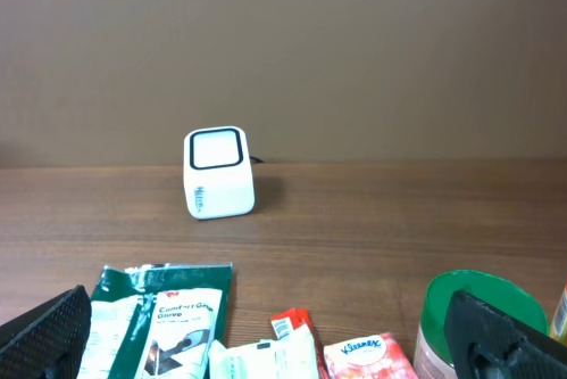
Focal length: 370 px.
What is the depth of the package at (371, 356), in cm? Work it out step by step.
Physical span: about 5.5 cm
Edges: (325, 356), (405, 356)
Span in the image = 405 - 325 = 80 px
Distance = focal length * physical span / span in the image = 370 * 5.5 / 80 = 25.4 cm
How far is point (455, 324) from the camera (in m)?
0.09
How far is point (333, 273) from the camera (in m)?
0.38
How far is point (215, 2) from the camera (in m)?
0.53
